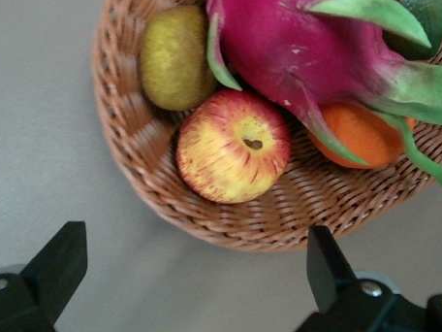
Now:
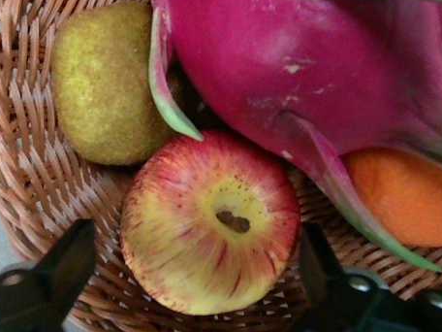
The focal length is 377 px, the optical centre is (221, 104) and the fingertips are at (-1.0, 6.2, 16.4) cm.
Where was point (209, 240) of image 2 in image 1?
[240, 150]
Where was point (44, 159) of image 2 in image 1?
[131, 103]
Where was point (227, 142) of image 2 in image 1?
[249, 96]
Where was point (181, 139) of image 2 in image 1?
[222, 93]
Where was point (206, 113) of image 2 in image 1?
[239, 77]
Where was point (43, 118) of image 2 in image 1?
[131, 77]
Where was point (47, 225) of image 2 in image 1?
[134, 143]
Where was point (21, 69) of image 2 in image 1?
[123, 45]
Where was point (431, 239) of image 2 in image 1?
[369, 160]
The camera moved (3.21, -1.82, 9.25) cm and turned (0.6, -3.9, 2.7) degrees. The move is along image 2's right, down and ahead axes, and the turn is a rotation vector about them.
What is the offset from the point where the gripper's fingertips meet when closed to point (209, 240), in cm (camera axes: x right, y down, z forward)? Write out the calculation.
In image 1: (240, 150)
Lens distortion: small
With the camera's turn undone = (240, 150) rotated by (-0.6, 3.9, -2.7) degrees = (268, 153)
Shift in y = 153 - 240 = -87 px
Pixels from centre = 153 - 104 = 49 px
Depth = (focal length * move down - pixels from centre * move ahead) / shift = (377 * (-1.82) - 49 * 9.25) / (-87) = (-686.14 - 453.25) / (-87) = -1139.39 / (-87) = 13.1 cm
Right of the camera = (x - centre x) * depth / focal length = (209 - 221) * 13.1 / 377 = -0.4 cm
Down from the camera = (y - centre y) * depth / focal length = (240 - 104) * 13.1 / 377 = 4.7 cm
Offset = (right, down, depth) - fingertips = (-0.4, 4.7, 13.1) - (-1.0, 6.2, 16.4) = (0.6, -1.5, -3.3) cm
Between the fingers? maybe
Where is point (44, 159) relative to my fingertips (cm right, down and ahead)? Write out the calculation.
In image 1: (131, 103)
Lens distortion: small
With the camera's turn undone = (131, 103) rotated by (-0.6, 3.9, -2.7) degrees = (158, 111)
Shift in x = 158 - 44 = 114 px
Pixels from centre = 158 - 221 = -63 px
Depth = (focal length * move right - pixels from centre * move ahead) / shift = (377 * 3.21 - (-63) * 9.25) / 114 = (1210.17 - (-582.75)) / 114 = 1792.92 / 114 = 15.7 cm
Right of the camera = (x - centre x) * depth / focal length = (44 - 221) * 15.7 / 377 = -7.4 cm
Down from the camera = (y - centre y) * depth / focal length = (159 - 104) * 15.7 / 377 = 2.3 cm
Offset = (right, down, depth) - fingertips = (-7.4, 2.3, 15.7) - (-1.0, 6.2, 16.4) = (-6.4, -3.9, -0.7) cm
Between the fingers? no
